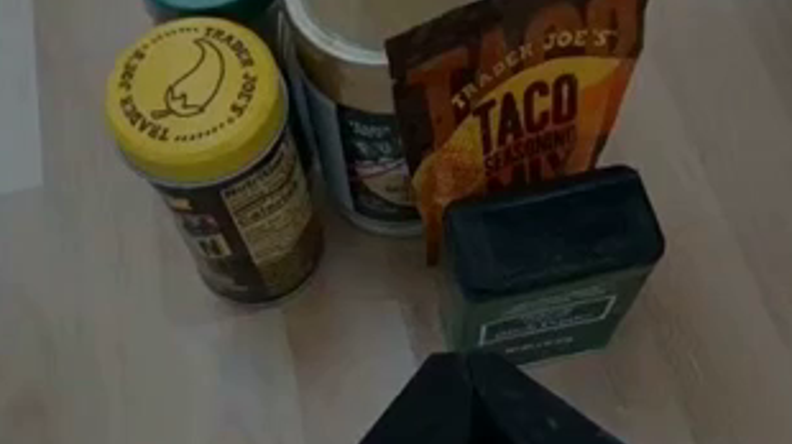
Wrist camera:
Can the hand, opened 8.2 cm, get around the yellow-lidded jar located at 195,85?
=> Yes.
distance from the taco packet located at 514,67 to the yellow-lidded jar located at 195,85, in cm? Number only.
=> 8.9
